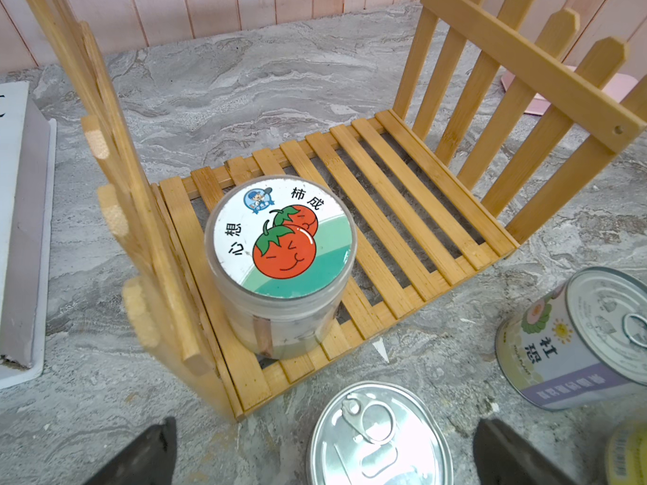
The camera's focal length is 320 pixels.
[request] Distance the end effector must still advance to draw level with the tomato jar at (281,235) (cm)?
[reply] It's 9.4 centimeters.
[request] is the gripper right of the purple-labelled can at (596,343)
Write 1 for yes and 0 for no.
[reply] 0
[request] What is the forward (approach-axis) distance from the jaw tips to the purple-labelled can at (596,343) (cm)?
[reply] Looks like 8.5 centimeters.
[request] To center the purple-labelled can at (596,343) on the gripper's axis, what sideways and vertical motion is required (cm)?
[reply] It's 16.3 centimeters to the right and 4.4 centimeters down in the gripper's frame.
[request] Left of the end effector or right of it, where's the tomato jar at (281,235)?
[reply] Left, no doubt.
